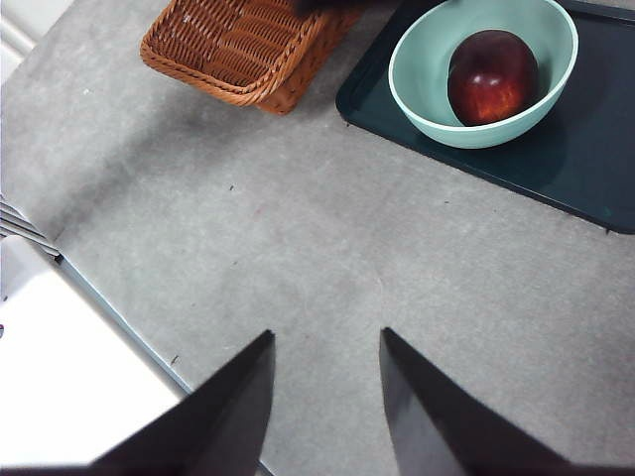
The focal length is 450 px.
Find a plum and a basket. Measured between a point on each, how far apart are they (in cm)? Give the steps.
Plum: pixel (494, 74), depth ≈ 28.9 cm
Basket: pixel (243, 44), depth ≈ 47.5 cm
Offset across the image ≈ 21.9 cm
Depth offset = 47.5 − 28.9 = 18.6 cm
Distance = √(offset across the image² + depth offset²) = √(21.9² + 18.6²) = 28.7 cm
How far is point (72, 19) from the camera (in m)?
0.650
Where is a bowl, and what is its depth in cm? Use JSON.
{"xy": [426, 95], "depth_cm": 34.1}
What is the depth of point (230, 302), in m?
0.366
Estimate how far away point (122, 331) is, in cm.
40.2
